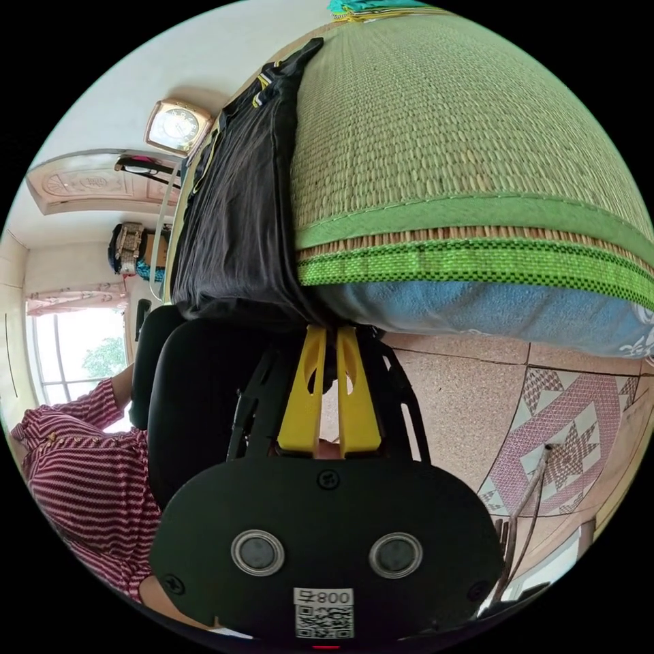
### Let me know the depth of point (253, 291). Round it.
It's about 11 cm away.

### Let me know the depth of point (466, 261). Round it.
It's about 5 cm away.

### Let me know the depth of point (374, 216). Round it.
It's about 7 cm away.

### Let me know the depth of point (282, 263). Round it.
It's about 9 cm away.

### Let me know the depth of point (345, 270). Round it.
It's about 8 cm away.

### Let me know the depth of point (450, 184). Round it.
It's about 5 cm away.

